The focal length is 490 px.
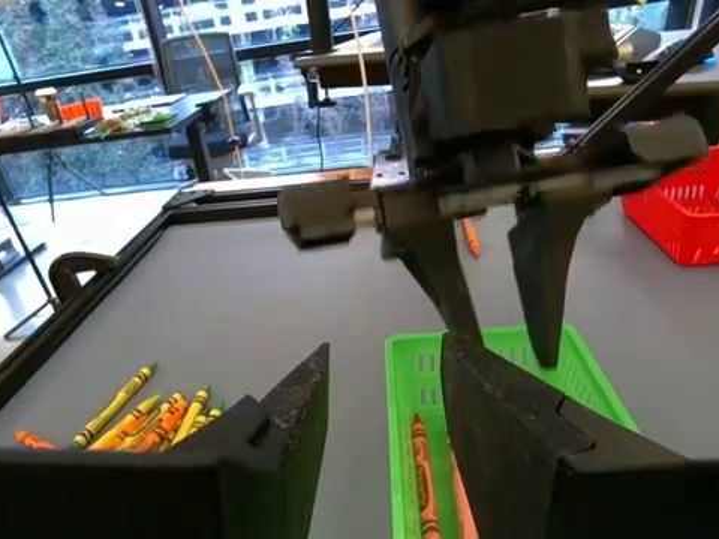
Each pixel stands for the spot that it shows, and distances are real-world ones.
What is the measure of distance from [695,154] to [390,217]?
4.94 inches

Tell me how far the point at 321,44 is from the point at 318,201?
933 millimetres

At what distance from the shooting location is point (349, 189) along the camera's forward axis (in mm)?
206

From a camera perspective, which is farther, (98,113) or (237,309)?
(98,113)

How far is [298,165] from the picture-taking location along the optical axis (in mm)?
3314

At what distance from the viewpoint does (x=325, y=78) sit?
103.1 centimetres

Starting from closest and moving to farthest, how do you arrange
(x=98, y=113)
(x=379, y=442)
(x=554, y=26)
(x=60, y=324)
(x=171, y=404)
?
(x=554, y=26) < (x=379, y=442) < (x=171, y=404) < (x=60, y=324) < (x=98, y=113)

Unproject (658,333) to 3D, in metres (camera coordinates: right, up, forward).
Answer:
(0.220, -0.047, 0.370)

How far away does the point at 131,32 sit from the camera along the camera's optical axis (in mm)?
3035

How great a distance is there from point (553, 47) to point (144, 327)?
40.8 cm

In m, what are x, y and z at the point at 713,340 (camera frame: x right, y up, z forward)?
(0.252, -0.051, 0.358)

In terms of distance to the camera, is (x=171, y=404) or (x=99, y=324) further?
(x=99, y=324)

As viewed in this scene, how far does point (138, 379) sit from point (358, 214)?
0.258 meters

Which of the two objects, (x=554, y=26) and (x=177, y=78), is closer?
(x=554, y=26)

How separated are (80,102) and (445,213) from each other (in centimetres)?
228.3

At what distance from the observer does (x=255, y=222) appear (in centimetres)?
63.2

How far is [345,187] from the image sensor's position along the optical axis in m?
0.206

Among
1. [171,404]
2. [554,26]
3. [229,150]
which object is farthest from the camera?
[229,150]

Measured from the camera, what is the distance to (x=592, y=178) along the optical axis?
217 mm

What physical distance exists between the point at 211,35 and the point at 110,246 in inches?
58.60

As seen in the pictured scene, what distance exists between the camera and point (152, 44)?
3.045 meters

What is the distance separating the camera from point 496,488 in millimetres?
76

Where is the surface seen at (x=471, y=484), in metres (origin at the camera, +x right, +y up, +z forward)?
(0.020, -0.038, 0.087)
